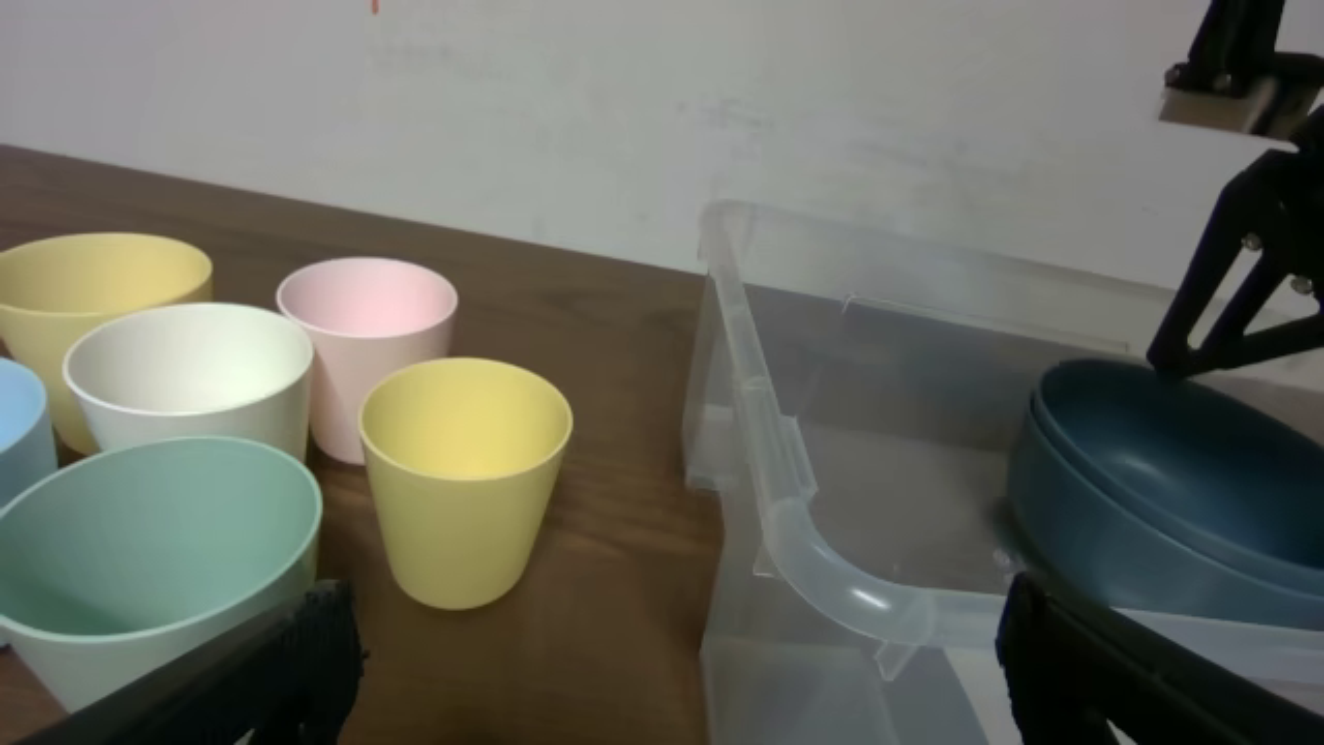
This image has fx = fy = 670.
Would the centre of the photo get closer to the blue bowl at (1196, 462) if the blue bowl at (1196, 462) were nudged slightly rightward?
no
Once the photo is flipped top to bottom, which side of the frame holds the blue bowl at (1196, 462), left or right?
right
